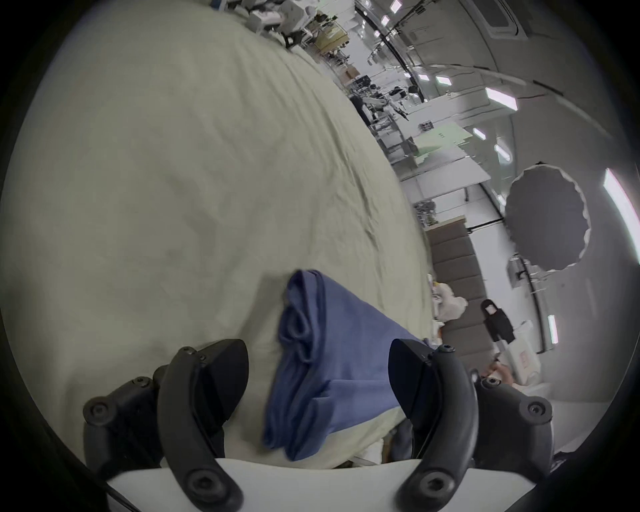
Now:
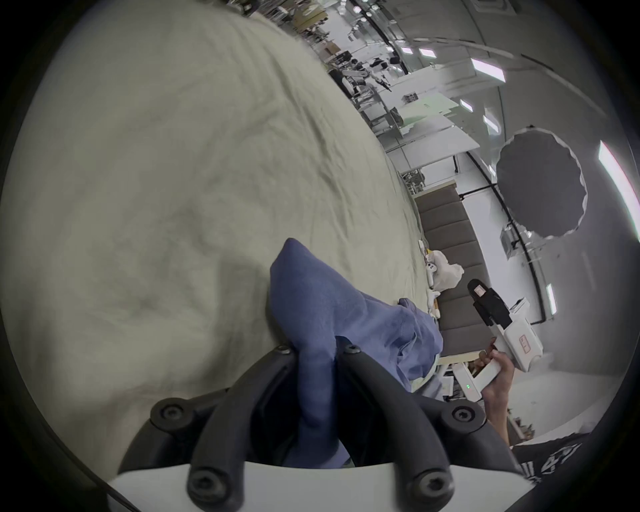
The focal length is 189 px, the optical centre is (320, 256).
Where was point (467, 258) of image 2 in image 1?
[471, 291]
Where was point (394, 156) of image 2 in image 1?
[408, 186]
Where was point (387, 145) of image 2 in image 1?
[402, 174]
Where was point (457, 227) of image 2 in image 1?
[464, 261]
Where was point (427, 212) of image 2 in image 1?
[437, 245]
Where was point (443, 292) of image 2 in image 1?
[447, 322]
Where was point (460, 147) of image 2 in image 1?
[472, 179]
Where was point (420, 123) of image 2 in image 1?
[435, 153]
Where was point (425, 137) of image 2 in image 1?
[438, 167]
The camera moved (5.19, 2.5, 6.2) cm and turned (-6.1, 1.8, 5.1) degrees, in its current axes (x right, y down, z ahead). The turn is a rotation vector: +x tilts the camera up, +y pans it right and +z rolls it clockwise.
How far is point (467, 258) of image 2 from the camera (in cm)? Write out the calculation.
Match in image 1: (471, 291)
Lens distortion: too large to triangulate
Depth ≈ 90.8 cm
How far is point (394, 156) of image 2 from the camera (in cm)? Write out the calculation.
Match in image 1: (408, 186)
Lens distortion: too large to triangulate
Depth ≈ 294.1 cm
